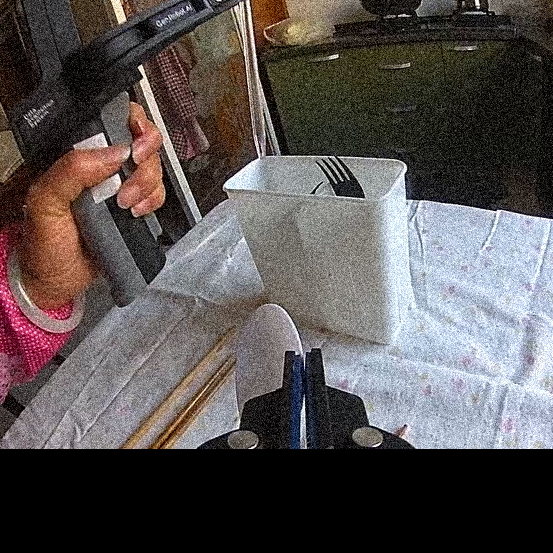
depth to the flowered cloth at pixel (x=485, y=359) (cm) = 28
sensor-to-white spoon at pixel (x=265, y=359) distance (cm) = 15
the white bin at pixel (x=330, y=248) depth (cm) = 29
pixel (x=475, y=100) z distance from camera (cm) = 160
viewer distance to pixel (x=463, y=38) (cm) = 145
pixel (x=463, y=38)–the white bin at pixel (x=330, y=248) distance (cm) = 166
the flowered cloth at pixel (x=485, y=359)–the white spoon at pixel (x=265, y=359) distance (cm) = 24
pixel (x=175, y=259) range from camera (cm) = 56
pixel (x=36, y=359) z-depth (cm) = 22
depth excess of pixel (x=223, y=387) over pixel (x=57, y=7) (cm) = 20
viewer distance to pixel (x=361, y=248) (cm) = 27
